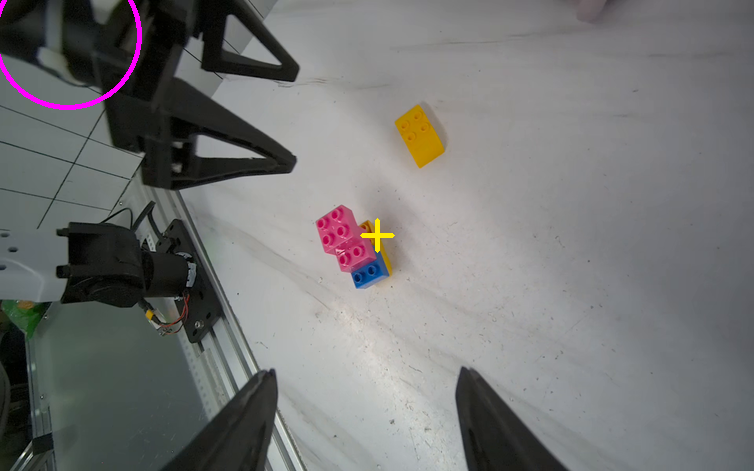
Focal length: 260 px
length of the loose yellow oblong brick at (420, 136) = 6 cm
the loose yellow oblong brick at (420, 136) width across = 3 cm
